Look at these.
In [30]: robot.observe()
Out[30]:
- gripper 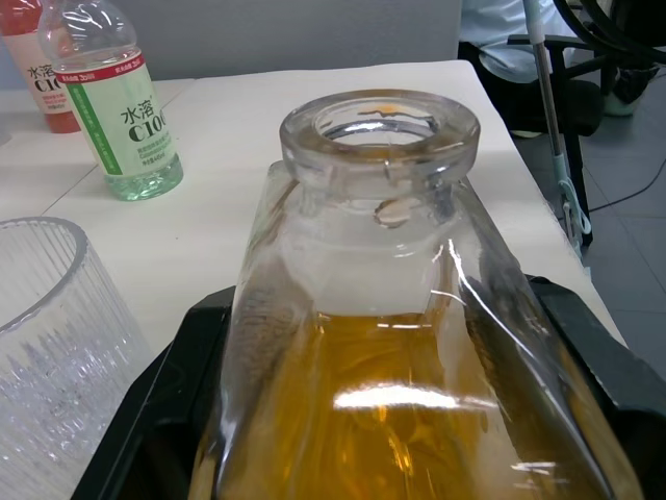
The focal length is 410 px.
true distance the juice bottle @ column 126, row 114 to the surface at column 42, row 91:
0.228 metres
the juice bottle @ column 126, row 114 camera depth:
0.299 metres
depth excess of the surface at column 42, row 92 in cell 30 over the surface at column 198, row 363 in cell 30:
0.376 metres
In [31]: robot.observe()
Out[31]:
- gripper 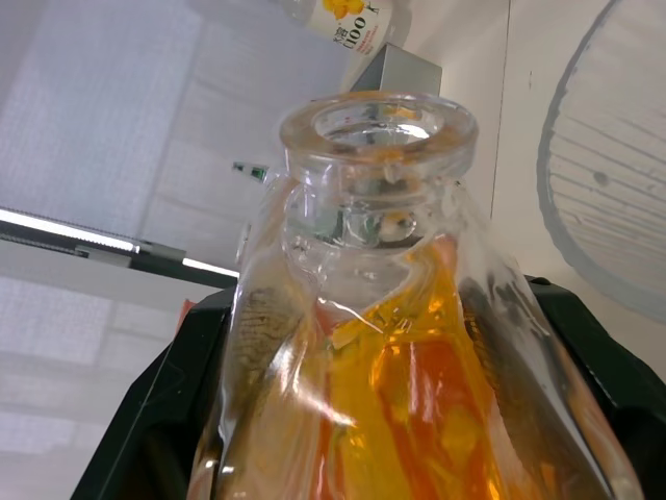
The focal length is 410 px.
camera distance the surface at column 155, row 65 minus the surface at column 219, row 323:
0.605 metres
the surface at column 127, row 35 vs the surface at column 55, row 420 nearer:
the surface at column 55, row 420
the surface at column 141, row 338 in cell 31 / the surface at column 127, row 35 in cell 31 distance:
0.478 metres
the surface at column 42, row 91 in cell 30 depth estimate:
0.441 metres
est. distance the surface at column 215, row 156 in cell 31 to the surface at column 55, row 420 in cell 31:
0.438 metres
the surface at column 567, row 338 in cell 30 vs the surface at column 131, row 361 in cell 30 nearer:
the surface at column 567, row 338 in cell 30
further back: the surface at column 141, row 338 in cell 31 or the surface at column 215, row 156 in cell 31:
the surface at column 215, row 156 in cell 31
